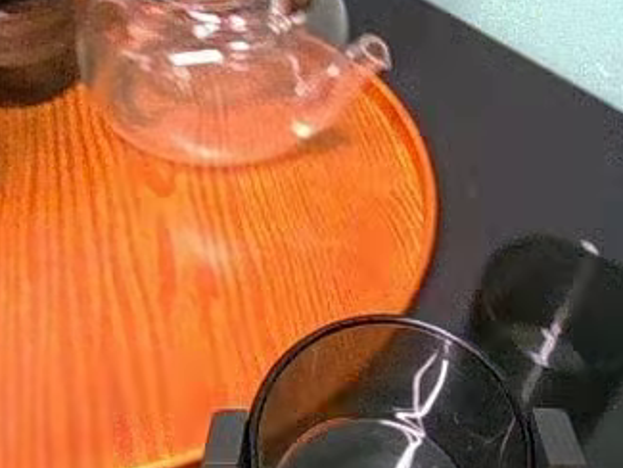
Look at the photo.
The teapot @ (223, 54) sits 35.3 cm from the camera.
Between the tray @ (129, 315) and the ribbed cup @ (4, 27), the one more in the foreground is the tray.
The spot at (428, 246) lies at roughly 34.5 cm from the camera.
